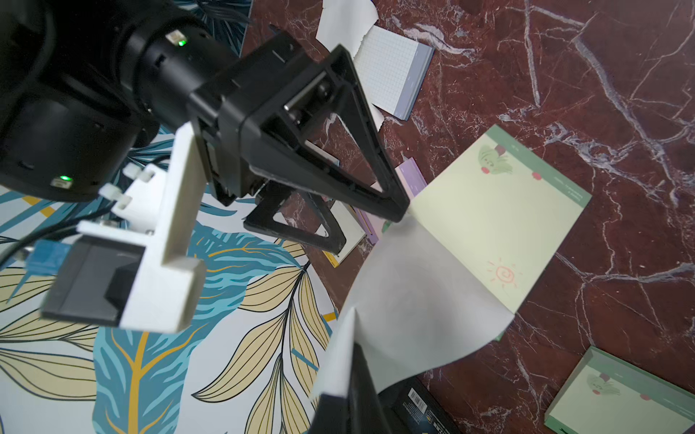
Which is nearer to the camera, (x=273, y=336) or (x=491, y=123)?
(x=491, y=123)

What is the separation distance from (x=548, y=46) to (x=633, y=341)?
12.86 inches

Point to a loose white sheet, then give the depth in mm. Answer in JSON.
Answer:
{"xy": [345, 19], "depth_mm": 379}

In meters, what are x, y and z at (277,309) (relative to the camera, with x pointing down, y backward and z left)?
(0.219, -0.610, 0.172)

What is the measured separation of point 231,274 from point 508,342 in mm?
575

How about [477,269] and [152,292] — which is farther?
[477,269]

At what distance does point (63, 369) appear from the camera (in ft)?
1.318

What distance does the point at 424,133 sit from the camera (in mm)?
367

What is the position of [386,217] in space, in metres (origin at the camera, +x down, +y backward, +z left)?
(0.000, -0.125, -0.020)

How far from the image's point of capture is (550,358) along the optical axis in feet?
1.132

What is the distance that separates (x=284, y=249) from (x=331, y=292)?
0.174 meters

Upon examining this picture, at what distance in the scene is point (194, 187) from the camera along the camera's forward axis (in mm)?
125

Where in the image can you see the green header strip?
(546,161)

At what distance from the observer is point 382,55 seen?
358 millimetres

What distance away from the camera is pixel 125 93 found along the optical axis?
0.447ft

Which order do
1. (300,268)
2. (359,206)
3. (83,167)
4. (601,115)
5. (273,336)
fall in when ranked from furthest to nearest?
(300,268)
(273,336)
(601,115)
(83,167)
(359,206)

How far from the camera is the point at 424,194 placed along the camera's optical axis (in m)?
0.161

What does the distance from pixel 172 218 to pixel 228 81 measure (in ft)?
0.198

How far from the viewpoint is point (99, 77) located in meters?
0.135
